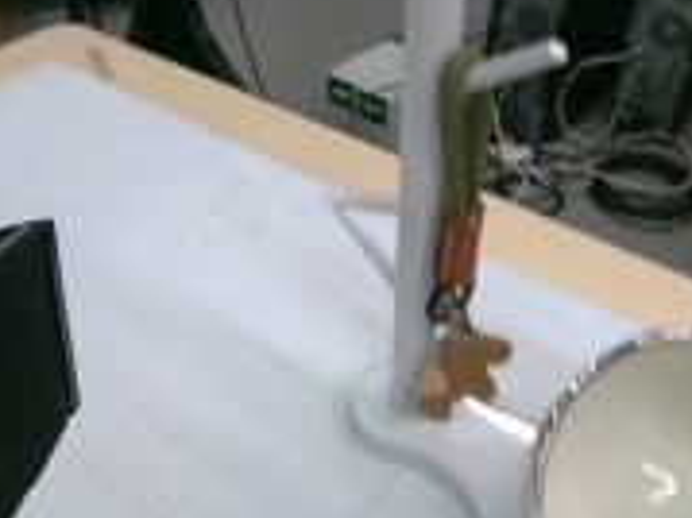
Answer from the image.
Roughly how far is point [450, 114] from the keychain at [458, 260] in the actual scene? Estimated: 6.8 centimeters.
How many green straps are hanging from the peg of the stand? There is one green strap hanging from the peg.
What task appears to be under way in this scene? The task appears to involve hanging an item on the stand or removing it from the stand.
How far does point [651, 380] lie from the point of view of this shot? Roughly 32.3 centimeters from the viewpoint.
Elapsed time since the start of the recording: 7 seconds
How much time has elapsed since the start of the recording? The elapsed time is 7 seconds.
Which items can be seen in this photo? The photo shows a pale stand with pegs, a hanging keychain, part of a round, light-coloured bowl-like object, a dark object at the left edge, a table, and cables in the background.
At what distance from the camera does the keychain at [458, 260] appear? 33.2 centimeters from the camera.
